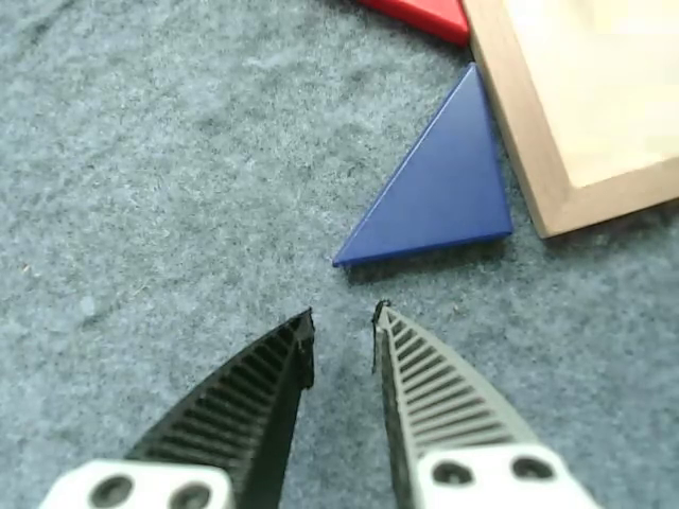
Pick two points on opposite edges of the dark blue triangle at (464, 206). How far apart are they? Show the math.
Actual span ≈ 3.3 cm
Opposite edges: (402, 163), (506, 235)
Span in pixels = √((506 − 402)² + (235 − 163)²) = 126 px
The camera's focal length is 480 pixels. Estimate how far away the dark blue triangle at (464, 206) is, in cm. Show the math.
Distance from the camera = focal length × actual span / span in pixels = 480 × 3.3 / 126 = 12.6 cm
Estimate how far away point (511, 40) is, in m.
0.127
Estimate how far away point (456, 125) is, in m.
0.127
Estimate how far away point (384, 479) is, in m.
0.131
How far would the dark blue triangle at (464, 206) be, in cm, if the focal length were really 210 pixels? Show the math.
Distance from the camera = focal length × actual span / span in pixels = 210 × 3.3 / 126 = 5.5 cm
